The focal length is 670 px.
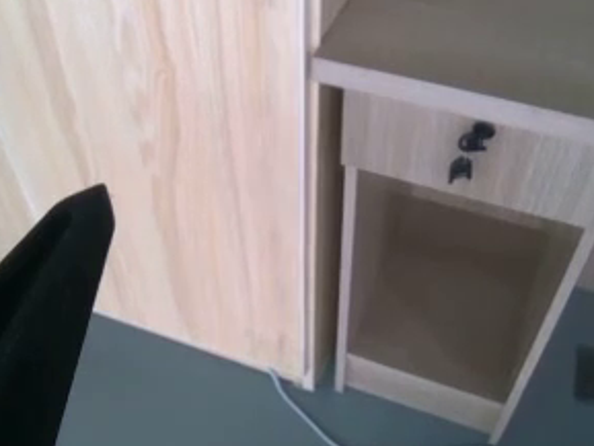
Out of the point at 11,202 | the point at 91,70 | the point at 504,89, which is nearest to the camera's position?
the point at 504,89

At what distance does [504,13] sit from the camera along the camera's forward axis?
599 mm

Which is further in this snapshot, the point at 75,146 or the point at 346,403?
the point at 346,403

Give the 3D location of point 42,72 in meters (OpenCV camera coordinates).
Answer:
(-0.251, -0.147, 0.671)

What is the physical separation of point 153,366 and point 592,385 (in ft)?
2.070

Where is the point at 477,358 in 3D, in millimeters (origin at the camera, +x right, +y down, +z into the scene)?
(238, 179, 891)

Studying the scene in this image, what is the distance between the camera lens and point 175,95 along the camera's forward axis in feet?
2.080

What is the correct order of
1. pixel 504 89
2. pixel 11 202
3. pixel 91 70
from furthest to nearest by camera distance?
pixel 11 202
pixel 91 70
pixel 504 89

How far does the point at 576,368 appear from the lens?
3.204 ft

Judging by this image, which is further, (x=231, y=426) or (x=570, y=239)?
(x=231, y=426)

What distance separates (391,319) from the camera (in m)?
0.929

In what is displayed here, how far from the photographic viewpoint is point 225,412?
941mm

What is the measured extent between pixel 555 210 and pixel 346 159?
0.628 feet

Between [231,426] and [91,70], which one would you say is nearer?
[91,70]

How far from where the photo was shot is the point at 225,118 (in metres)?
0.633

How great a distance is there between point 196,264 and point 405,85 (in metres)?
0.373

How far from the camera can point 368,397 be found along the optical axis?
95.9 centimetres

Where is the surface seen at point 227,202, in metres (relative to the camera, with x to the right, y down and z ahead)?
(-0.074, -0.021, 0.716)

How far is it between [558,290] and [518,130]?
211 mm

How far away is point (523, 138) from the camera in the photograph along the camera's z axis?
1.803ft

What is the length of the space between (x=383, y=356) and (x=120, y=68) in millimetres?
497

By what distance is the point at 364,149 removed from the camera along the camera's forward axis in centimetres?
61.6

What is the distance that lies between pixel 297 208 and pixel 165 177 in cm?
14.6
